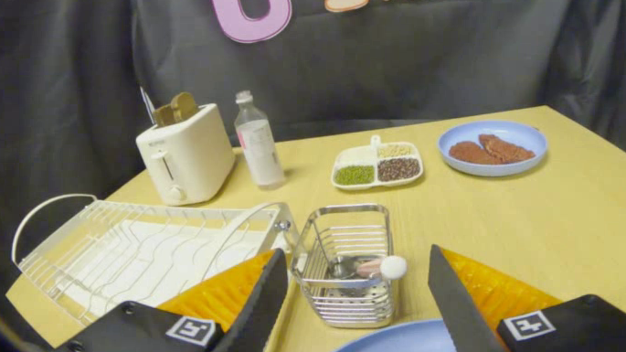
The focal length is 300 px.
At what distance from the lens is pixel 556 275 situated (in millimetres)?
218

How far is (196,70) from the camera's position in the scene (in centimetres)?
90.8

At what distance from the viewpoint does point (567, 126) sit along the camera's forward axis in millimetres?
464

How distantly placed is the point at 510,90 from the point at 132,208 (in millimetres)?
930

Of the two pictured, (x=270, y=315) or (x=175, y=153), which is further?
(x=175, y=153)

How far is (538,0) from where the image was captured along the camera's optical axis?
1.643 feet

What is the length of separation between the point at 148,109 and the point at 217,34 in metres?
0.443

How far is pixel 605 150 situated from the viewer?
346 mm

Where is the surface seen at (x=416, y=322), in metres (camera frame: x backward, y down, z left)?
(-0.223, 0.151, -0.083)

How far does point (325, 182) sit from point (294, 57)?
0.498 meters

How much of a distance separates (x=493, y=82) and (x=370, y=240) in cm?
64.9

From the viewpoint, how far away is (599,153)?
0.347 metres

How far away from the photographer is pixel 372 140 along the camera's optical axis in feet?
2.041

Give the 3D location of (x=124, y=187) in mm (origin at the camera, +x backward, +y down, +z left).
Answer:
(-753, 60, 555)

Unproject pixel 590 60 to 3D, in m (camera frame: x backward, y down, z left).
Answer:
(-0.510, -0.351, -0.784)

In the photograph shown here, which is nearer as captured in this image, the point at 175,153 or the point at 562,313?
the point at 562,313

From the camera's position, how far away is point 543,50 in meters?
0.558

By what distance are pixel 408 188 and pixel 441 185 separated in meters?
0.054

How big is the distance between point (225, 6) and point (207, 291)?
37.71 inches

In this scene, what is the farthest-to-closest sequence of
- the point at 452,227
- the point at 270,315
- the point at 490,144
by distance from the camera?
the point at 490,144
the point at 452,227
the point at 270,315

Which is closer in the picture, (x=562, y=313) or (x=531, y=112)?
(x=562, y=313)

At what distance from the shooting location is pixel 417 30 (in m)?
0.680

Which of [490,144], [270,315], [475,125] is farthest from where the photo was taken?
[475,125]
